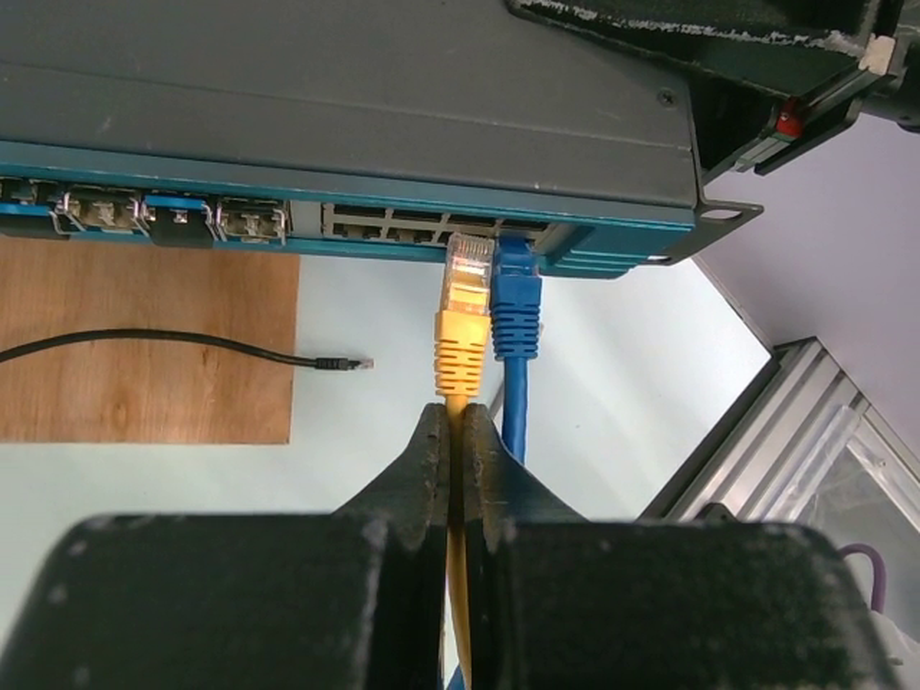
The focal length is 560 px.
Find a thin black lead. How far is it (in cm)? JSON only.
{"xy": [345, 364], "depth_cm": 41.7}
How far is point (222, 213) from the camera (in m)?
0.12
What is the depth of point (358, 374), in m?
0.43
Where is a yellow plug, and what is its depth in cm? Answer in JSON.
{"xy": [463, 324], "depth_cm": 14.2}
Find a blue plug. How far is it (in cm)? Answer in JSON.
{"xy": [516, 309], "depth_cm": 14.9}
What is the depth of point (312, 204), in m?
0.14
